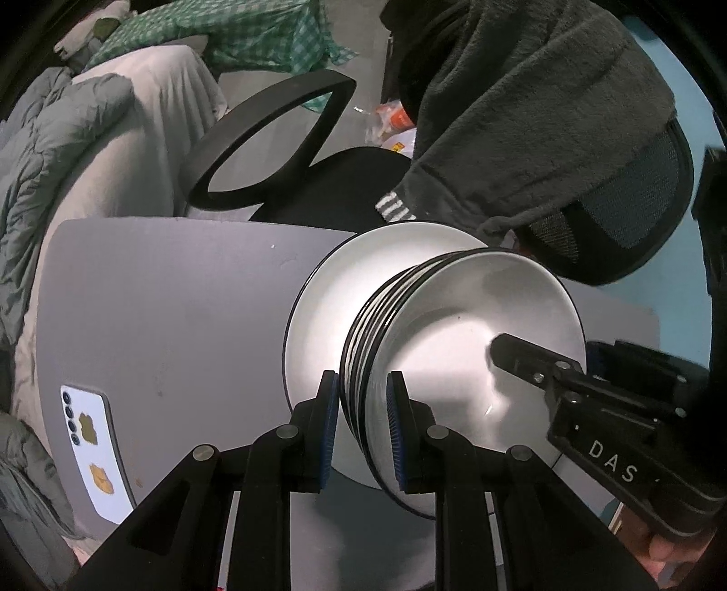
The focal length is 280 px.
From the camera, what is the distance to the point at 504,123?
239mm

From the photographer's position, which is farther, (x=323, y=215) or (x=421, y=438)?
(x=323, y=215)

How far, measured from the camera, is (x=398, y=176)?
1.365 ft

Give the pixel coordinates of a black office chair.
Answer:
[291, 150]

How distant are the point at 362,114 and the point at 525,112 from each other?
893mm

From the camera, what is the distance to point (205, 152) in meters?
0.23

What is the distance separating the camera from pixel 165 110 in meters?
0.47

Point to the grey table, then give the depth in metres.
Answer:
[182, 296], 0.164 metres

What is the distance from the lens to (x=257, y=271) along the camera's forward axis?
0.574ft

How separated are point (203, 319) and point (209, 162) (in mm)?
177

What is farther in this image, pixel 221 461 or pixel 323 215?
pixel 323 215

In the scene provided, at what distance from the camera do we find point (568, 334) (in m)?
0.12

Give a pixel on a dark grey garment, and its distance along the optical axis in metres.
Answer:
[523,105], 0.205 metres

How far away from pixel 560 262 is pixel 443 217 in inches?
7.64

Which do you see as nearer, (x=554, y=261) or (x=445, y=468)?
(x=445, y=468)

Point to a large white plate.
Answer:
[327, 318]

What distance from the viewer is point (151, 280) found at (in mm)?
159

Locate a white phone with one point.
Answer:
[91, 441]

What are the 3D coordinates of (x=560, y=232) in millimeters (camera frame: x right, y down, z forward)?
(274, -101, 306)

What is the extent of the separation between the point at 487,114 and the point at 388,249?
0.780 feet

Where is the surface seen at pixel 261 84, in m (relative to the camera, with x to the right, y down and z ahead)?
(-0.414, -0.911, 0.825)

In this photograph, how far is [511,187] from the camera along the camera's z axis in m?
0.30
